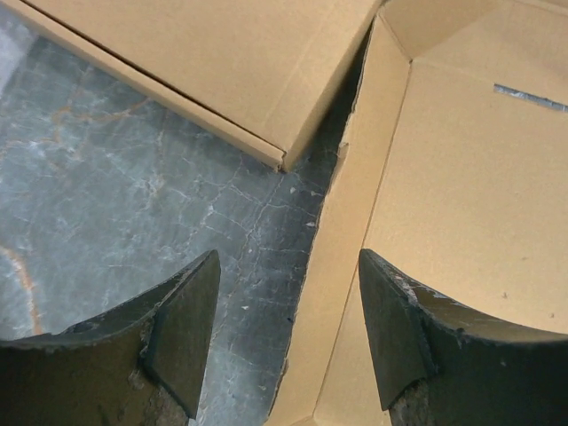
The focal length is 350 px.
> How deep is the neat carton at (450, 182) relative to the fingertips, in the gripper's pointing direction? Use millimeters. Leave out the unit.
88
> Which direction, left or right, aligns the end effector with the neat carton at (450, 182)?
right
